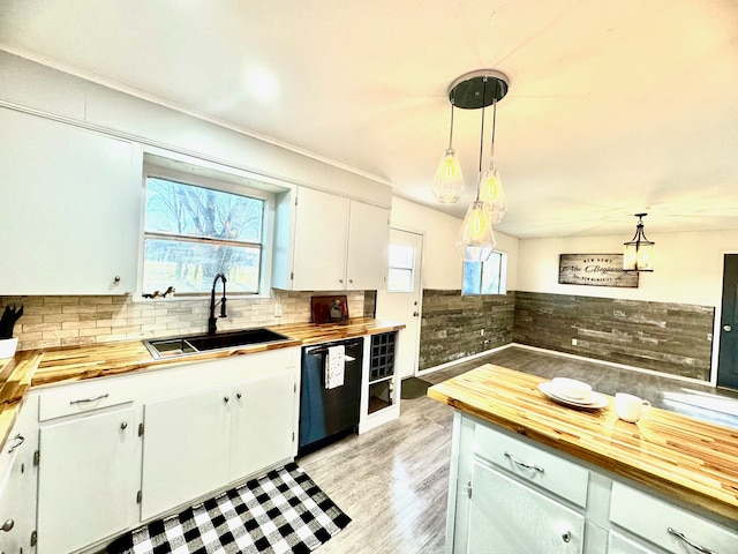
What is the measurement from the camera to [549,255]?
6.00m

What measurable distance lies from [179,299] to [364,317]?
70.4 inches

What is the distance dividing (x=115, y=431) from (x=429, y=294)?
356cm

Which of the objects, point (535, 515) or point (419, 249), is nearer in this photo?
point (535, 515)

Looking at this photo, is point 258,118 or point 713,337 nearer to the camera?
point 258,118

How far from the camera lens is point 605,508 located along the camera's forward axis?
39.4 inches

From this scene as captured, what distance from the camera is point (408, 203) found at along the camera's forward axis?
389cm

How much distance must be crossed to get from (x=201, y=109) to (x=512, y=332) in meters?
6.56

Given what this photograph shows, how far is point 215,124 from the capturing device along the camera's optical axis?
2023 millimetres

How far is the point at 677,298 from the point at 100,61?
7.16 metres

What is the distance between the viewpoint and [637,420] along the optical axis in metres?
1.22

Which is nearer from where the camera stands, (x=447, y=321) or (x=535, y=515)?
(x=535, y=515)

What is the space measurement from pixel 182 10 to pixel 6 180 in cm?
116

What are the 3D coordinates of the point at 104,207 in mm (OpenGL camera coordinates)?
(-1456, 384, -1640)

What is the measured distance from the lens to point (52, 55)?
1.43 metres

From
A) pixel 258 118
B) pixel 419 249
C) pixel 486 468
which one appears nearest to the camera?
pixel 486 468

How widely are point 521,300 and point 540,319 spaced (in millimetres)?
505

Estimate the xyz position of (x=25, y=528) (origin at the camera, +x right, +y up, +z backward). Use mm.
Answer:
(-1478, -1080, -1283)

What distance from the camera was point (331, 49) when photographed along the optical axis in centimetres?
129

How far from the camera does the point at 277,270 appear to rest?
8.34ft

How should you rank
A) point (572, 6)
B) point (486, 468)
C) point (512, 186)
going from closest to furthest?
point (572, 6) → point (486, 468) → point (512, 186)

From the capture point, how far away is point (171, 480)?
5.50ft

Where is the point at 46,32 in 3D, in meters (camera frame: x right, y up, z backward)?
(-1.39, 1.05, -1.29)
